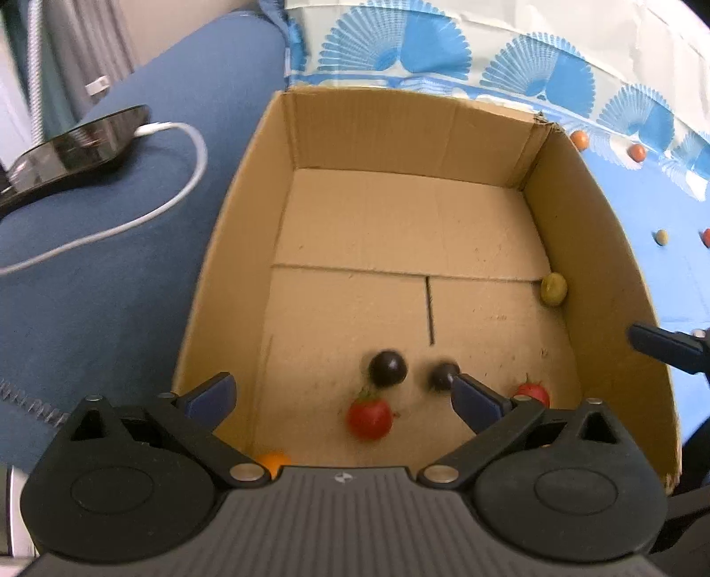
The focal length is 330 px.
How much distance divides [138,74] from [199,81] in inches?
3.97

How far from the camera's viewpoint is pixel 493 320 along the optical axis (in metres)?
0.259

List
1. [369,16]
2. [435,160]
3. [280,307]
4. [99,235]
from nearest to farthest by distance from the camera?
[99,235], [280,307], [435,160], [369,16]

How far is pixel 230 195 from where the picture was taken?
18.4cm

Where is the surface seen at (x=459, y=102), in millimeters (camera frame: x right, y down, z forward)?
(106, -180, 256)

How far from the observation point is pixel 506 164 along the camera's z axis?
307 mm

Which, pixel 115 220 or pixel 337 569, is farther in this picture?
pixel 115 220

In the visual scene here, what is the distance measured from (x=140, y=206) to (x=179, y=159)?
0.171 ft

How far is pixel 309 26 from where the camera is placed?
418mm

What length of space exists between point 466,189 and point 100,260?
341mm

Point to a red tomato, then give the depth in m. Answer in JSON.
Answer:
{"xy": [369, 418], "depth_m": 0.194}

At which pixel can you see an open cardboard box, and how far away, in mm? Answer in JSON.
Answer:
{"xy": [249, 249], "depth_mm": 221}

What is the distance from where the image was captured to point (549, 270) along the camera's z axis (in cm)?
27.5

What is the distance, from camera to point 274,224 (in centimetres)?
28.0

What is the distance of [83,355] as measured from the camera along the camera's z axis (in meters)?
0.131

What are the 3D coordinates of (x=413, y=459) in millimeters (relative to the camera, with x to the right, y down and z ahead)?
(47, 113, 206)

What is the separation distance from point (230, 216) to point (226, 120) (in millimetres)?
143

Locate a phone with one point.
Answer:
(76, 151)

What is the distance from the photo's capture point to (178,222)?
19.6 cm

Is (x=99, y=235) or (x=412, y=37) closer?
(x=99, y=235)
